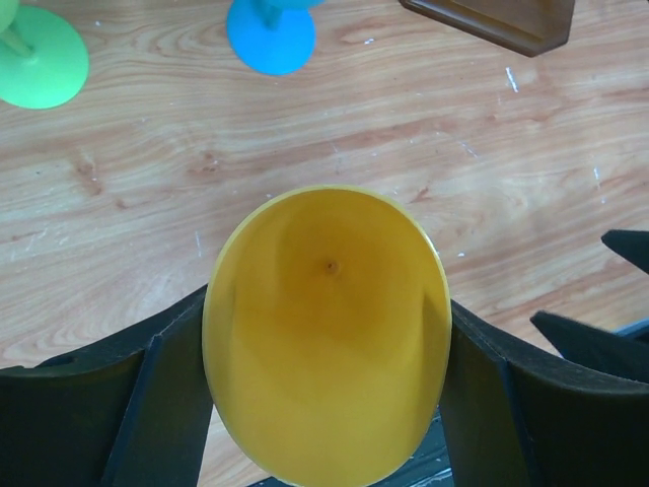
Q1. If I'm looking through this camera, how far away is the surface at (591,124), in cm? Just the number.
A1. 43.0

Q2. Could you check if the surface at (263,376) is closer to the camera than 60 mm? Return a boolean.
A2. False

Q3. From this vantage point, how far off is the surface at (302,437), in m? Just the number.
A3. 0.123

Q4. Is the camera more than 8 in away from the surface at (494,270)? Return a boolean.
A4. True

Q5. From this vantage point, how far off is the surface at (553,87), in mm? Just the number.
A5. 415

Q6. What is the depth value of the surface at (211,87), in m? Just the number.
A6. 0.325

